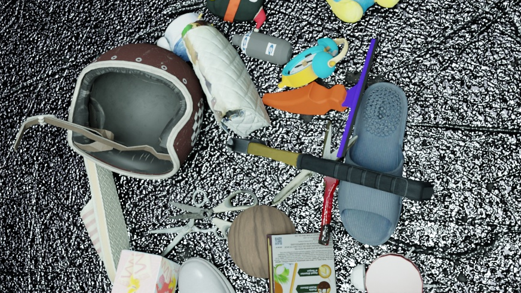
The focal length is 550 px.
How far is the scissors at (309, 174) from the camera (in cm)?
89.0
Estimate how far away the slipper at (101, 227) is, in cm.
99.2
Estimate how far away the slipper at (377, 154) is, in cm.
87.0
